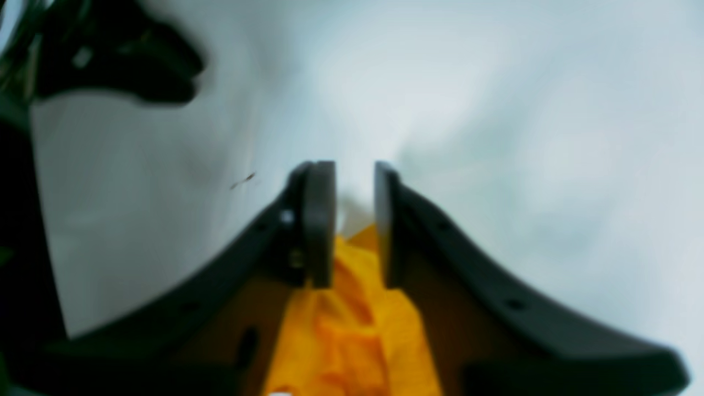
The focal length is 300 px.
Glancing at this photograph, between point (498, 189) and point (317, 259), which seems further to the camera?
point (498, 189)

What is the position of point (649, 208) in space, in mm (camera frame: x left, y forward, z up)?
(-213, 214, -7)

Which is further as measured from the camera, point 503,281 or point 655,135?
point 655,135

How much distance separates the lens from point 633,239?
20.9 cm

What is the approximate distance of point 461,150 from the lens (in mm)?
254

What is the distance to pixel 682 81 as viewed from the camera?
23.9cm

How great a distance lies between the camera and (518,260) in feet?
0.714

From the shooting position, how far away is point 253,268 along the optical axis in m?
0.069

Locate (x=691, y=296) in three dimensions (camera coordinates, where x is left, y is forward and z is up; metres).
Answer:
(-0.221, 0.192, -0.064)

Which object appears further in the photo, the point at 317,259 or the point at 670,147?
the point at 670,147

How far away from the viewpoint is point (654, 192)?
216mm

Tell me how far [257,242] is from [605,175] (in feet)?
0.866

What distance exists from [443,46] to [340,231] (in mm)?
206

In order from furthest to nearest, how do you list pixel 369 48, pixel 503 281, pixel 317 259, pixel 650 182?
pixel 369 48 > pixel 650 182 > pixel 317 259 > pixel 503 281

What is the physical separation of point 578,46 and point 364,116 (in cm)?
20.0

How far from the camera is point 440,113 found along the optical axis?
0.882 feet

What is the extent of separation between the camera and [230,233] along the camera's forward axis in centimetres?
26.5

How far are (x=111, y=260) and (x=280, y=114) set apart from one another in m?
0.207

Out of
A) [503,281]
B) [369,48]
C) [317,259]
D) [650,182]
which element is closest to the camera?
[503,281]

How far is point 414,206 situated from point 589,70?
0.274m

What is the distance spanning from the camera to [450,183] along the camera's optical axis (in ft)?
0.806

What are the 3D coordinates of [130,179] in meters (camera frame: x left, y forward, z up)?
(0.225, 0.303, 0.019)

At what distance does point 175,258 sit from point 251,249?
0.773 feet
